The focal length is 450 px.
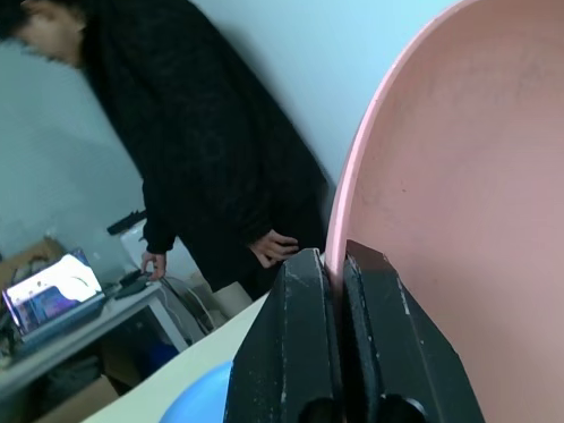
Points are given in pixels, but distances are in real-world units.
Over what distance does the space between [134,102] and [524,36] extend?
974mm

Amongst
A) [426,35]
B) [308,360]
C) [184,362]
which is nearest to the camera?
[308,360]

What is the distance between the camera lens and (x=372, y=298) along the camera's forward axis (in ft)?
0.233

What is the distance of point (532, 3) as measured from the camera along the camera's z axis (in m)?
0.131

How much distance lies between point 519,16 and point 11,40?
118.0 cm

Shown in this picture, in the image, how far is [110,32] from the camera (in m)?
0.987

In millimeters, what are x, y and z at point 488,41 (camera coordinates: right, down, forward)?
(60, -49, 131)

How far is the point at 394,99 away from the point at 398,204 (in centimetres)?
2.7

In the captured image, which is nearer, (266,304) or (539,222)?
(266,304)

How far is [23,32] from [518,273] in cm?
116.6

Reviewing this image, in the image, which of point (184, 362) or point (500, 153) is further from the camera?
point (184, 362)

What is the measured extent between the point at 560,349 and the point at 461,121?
7.5cm

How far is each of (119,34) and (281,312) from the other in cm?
105.1

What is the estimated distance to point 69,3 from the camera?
100.7 cm

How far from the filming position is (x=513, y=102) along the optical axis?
0.142m

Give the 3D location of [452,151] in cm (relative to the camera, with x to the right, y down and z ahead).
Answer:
(4.9, -1.7, 13.0)

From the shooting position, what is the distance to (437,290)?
0.119 meters

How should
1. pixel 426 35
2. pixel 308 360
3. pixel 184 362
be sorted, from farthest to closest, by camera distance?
pixel 184 362 → pixel 426 35 → pixel 308 360

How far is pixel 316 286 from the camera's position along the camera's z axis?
75mm

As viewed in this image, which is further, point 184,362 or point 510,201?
point 184,362

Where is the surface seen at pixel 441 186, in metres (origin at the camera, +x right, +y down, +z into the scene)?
(0.045, -0.007, 0.127)

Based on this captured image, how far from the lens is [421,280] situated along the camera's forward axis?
0.118 meters

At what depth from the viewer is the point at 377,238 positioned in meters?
0.113
